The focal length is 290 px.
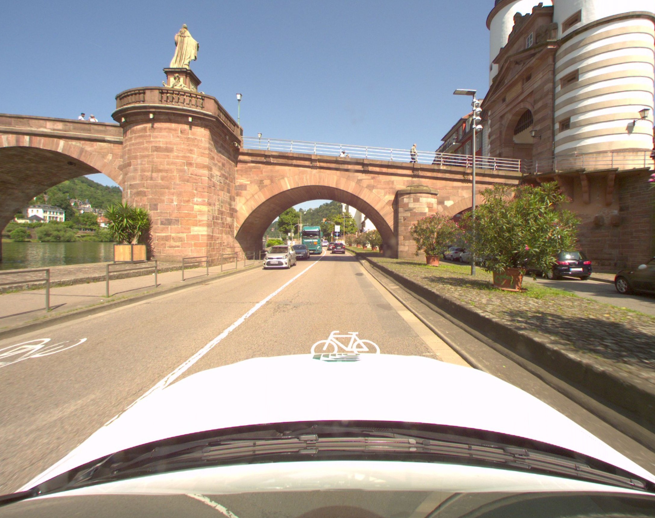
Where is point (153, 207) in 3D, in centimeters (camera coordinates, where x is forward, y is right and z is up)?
(1606, -956, 282)

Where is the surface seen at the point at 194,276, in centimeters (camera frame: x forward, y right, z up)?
(1285, -579, -75)

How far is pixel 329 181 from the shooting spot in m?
20.6

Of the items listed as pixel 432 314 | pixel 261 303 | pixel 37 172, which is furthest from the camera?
pixel 37 172

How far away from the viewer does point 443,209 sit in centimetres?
2029

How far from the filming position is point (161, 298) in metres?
8.43

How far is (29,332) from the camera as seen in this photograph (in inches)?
214

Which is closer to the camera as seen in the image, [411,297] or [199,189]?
[411,297]

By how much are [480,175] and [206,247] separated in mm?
18622

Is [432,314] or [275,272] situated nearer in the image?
[432,314]

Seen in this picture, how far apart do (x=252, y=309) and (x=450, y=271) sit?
8.66 m

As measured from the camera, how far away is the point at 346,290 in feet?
31.1

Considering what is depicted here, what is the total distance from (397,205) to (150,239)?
1547 cm

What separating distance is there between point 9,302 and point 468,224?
11.4 meters

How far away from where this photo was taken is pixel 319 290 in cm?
969

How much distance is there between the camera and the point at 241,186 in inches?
828

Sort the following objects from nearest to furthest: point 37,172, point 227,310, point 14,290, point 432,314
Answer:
point 432,314
point 227,310
point 14,290
point 37,172

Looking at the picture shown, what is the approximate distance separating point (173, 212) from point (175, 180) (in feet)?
5.80

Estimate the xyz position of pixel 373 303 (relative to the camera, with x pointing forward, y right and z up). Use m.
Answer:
(7.54, 1.19, -1.11)

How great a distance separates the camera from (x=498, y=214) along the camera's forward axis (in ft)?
24.7

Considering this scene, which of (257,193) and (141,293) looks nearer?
(141,293)

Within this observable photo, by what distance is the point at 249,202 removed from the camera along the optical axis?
69.2 feet

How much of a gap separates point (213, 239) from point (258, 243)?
9507 mm
